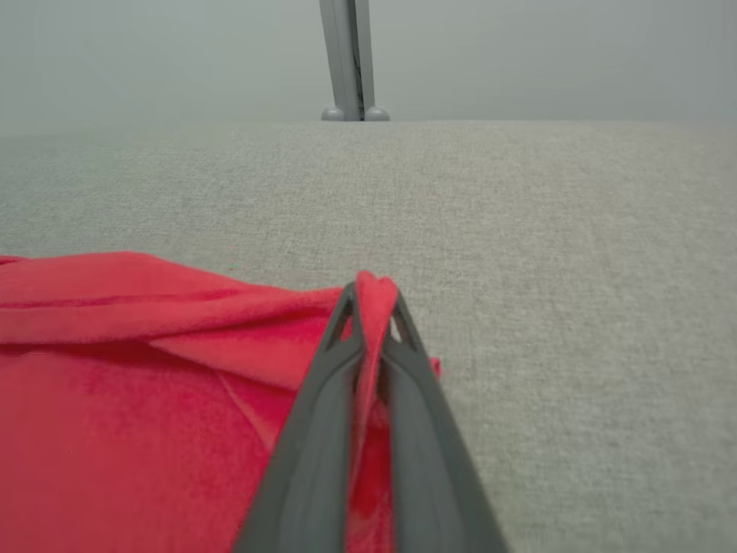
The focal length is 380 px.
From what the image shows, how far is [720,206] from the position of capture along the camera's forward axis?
0.649 feet

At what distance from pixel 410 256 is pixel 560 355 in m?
0.078

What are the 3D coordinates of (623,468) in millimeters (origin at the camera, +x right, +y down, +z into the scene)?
(81, 61, 117)

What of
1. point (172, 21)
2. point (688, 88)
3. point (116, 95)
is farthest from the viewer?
point (116, 95)

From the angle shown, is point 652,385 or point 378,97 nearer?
point 652,385

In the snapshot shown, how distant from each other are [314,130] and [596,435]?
279 millimetres

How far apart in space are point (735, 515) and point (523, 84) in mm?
544

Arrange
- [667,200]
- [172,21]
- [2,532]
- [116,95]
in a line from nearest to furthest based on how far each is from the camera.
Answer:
[2,532]
[667,200]
[172,21]
[116,95]

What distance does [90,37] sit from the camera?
565mm

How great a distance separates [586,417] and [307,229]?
0.495 ft

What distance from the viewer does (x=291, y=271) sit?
0.181 metres

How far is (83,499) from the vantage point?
114 millimetres

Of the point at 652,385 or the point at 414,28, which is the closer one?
the point at 652,385

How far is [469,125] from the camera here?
0.954 feet

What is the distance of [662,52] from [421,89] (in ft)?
1.019

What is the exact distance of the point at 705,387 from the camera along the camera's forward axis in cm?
13.1

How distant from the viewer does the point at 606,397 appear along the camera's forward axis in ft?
0.432

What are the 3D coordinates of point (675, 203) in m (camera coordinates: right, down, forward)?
(0.171, -0.041, 0.202)

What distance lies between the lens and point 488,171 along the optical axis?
23.4 centimetres

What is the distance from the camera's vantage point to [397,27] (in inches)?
19.37

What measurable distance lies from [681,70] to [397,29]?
0.375m

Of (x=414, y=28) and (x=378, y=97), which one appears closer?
(x=414, y=28)

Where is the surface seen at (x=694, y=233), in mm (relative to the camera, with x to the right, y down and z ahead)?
(166, -22, 184)
